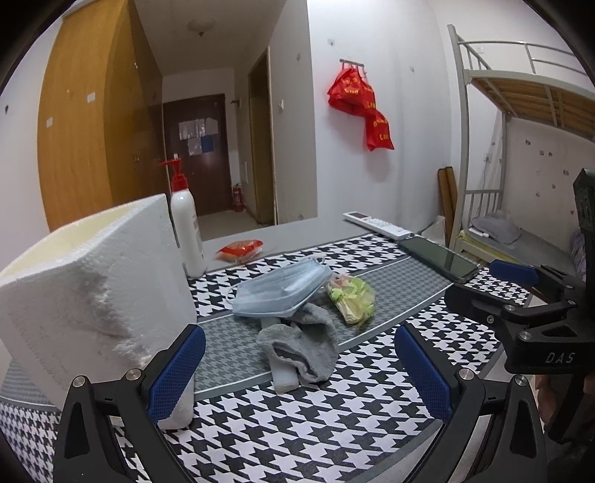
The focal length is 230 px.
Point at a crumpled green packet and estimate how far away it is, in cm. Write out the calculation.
Position in the image: (351, 297)
Endpoints: (336, 306), (369, 285)
Size in the image = √((369 - 336)² + (306 - 285)²) = 39 px
Real size ≈ 4.6 cm
Depth = focal length × real size / size in the image = 230 × 4.6 / 39 = 27.1 cm
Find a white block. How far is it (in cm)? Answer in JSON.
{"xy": [284, 378], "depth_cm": 18.4}
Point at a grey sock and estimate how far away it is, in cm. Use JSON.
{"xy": [301, 345], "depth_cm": 21.1}
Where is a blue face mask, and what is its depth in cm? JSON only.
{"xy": [281, 292], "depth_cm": 22.6}
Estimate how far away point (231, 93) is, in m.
2.932
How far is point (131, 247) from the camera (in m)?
0.119
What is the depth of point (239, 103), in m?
2.714
